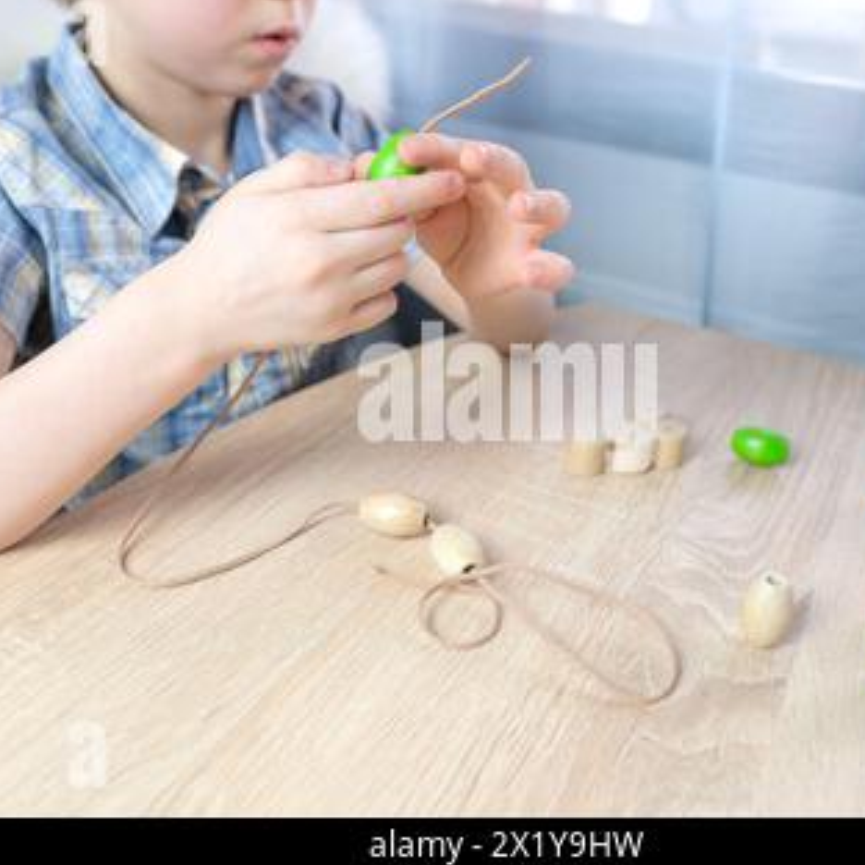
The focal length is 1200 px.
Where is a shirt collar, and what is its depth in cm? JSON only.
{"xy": [140, 145], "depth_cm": 57.7}
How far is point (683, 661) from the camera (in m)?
0.426
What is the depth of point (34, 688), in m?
0.397
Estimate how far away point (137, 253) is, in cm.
57.6
